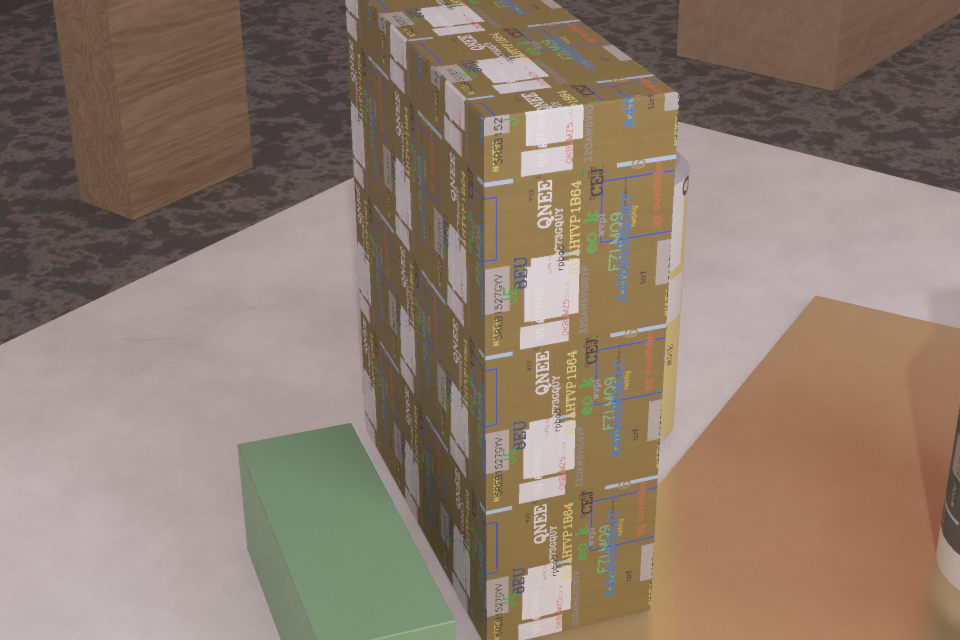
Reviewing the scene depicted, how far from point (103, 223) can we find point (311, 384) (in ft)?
6.767

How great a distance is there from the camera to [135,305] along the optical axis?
0.832 m

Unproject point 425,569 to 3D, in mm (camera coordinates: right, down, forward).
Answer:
(-19, 86, 542)

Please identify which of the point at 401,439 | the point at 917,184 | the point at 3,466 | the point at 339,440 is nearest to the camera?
the point at 339,440

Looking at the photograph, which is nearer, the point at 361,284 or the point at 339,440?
the point at 339,440

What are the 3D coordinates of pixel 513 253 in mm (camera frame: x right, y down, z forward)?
(11, -21, 509)

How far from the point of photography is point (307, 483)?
0.589 meters

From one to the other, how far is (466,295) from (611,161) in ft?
0.225

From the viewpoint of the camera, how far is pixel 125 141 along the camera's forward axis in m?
2.667

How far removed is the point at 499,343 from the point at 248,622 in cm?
16.4

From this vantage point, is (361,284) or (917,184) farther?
(917,184)

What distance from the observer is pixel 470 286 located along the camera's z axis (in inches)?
20.70

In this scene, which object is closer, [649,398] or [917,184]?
[649,398]

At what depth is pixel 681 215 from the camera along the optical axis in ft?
2.155

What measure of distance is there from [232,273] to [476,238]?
1.241ft

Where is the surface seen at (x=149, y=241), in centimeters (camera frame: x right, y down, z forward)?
(-55.9, -13.3, 266.5)

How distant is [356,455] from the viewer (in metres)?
0.605

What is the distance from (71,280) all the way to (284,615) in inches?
81.22

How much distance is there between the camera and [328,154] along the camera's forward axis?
2.999 metres

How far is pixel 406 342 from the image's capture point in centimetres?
62.0

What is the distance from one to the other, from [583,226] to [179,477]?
10.28 inches

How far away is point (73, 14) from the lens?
8.578ft

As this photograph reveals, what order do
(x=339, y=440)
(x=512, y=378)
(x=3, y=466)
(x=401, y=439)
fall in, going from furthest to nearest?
(x=3, y=466) > (x=401, y=439) > (x=339, y=440) > (x=512, y=378)
